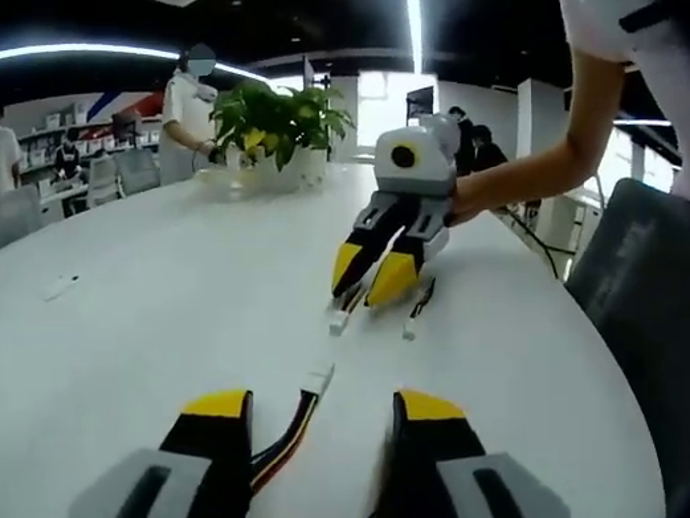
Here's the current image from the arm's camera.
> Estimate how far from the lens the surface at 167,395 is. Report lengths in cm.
The depth is 12.3 cm.
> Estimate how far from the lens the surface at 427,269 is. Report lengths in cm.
The depth is 30.3 cm.
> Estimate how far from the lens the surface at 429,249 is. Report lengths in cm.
The depth is 22.5 cm.
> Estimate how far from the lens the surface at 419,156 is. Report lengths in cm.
The depth is 23.4 cm.
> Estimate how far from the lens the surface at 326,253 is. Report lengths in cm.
The depth is 33.4 cm.
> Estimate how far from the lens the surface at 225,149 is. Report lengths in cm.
The depth is 68.7 cm.
